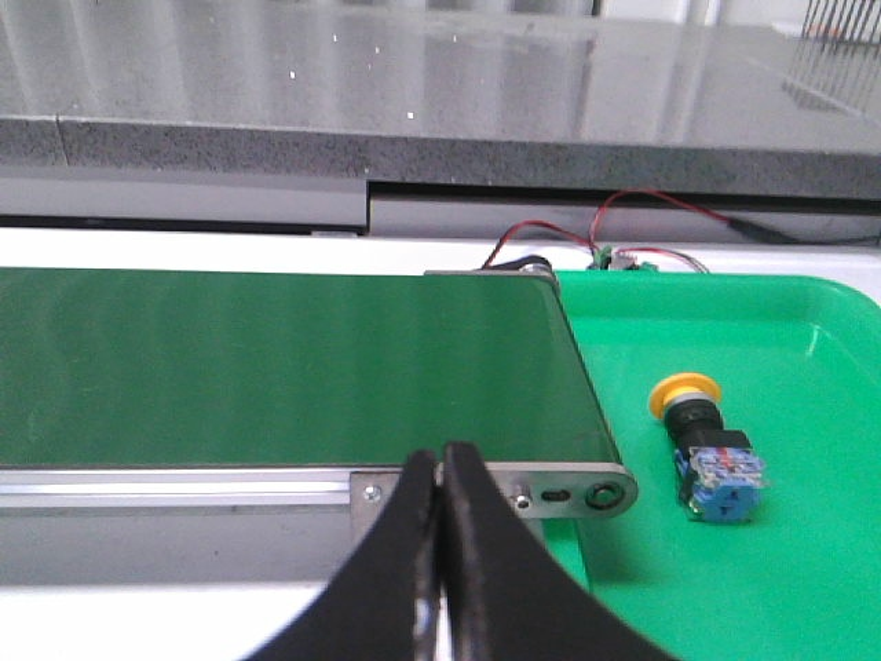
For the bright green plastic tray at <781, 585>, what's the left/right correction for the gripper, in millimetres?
149 to the right

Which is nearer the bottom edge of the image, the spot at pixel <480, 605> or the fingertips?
the spot at pixel <480, 605>

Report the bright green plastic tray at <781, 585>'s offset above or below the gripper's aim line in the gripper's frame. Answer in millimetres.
145 down

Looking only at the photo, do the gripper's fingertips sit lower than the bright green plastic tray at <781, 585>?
no

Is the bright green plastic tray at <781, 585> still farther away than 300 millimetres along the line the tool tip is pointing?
no

